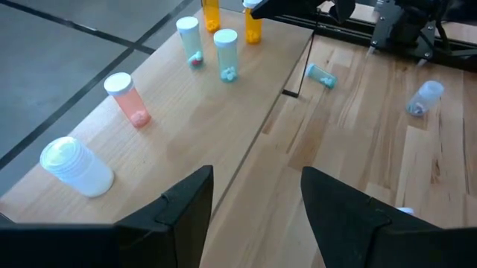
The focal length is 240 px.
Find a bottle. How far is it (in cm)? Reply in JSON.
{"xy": [120, 88], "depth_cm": 23.1}
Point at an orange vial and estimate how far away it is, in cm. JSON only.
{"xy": [211, 11], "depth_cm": 34.9}
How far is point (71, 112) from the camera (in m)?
1.614
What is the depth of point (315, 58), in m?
0.550
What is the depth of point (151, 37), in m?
2.068
